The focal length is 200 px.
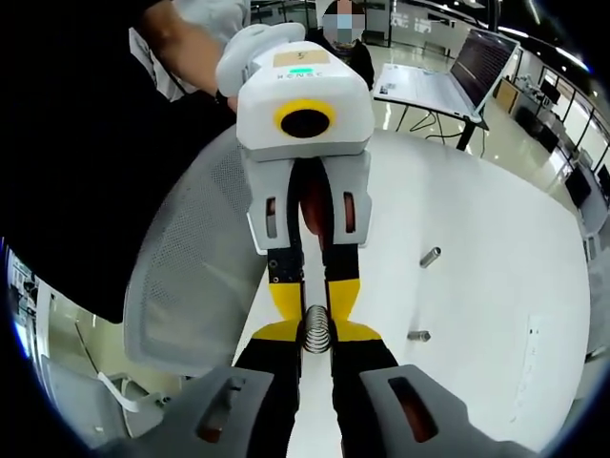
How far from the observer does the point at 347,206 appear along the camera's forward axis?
129 millimetres

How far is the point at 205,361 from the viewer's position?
230 mm

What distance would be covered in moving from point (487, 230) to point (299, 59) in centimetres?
46.8

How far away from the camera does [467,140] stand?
0.49 m

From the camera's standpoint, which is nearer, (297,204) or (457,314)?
(297,204)

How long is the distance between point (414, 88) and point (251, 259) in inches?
22.10

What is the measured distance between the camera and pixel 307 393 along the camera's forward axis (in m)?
0.23

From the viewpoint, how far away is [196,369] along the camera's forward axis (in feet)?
0.69

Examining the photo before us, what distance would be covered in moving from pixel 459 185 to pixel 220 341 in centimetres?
59.4

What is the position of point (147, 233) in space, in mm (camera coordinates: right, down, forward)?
(-219, 0, 199)

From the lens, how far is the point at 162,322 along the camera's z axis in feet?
0.69

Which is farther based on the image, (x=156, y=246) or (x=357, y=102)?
(x=156, y=246)

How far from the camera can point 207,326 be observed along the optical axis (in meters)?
0.28

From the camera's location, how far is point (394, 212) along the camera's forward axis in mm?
363

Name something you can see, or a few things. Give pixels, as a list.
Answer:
- grey mesh office chair (192, 287)

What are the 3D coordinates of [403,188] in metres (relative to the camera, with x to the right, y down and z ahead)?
(0.188, -0.095, 0.389)

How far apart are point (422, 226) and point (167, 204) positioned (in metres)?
0.43

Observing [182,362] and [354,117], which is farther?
[182,362]
